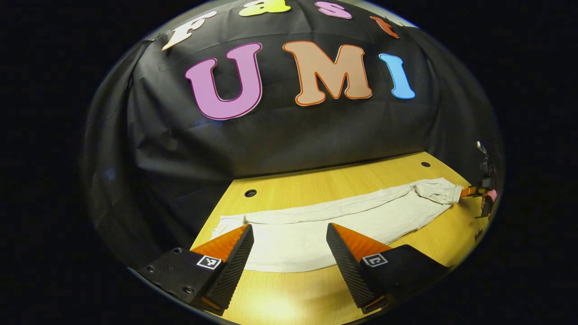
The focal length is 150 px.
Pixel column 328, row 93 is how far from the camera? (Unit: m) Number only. 0.248
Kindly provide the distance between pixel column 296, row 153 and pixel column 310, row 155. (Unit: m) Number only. 0.034
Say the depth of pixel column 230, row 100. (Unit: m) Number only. 0.246
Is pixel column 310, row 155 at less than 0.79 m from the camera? Yes
